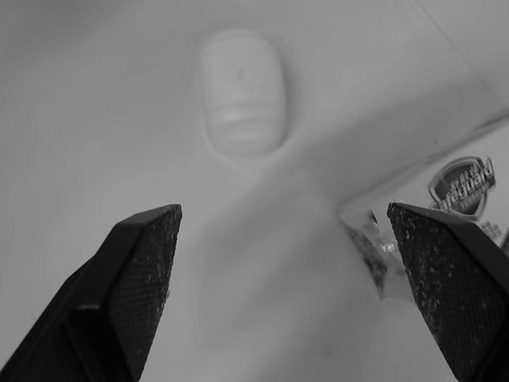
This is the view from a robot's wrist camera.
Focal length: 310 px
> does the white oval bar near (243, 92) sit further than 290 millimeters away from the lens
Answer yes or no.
no
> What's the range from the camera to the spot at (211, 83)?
173 millimeters
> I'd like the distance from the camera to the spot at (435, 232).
76 millimeters
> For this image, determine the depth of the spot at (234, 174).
187 millimeters
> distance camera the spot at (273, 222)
186 millimeters
